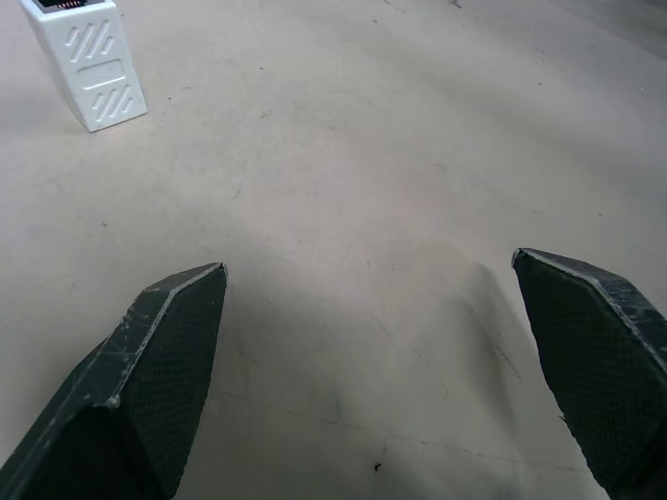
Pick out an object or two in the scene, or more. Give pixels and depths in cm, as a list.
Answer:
- ribbed white block [85,59]: 12.0 cm

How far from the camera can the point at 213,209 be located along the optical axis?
0.395 ft

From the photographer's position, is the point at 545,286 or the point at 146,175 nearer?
the point at 545,286

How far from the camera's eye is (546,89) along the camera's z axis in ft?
0.56

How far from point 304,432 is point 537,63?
18.5 centimetres

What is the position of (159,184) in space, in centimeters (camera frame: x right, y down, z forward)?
(-5.2, -2.0, 12.4)

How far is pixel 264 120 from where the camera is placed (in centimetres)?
14.3

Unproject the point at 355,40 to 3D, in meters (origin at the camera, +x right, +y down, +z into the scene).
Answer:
(0.010, -0.092, 0.177)

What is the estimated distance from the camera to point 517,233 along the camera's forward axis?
0.392 feet

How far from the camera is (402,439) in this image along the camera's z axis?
3.53 inches

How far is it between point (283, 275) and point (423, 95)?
0.10m

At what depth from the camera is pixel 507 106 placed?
0.522 ft

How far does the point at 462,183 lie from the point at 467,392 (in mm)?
65

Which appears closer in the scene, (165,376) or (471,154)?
(165,376)

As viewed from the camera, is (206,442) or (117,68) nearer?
(206,442)

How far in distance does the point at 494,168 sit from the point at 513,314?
0.05 m

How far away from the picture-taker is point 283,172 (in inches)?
5.13

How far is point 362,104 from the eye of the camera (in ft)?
0.50
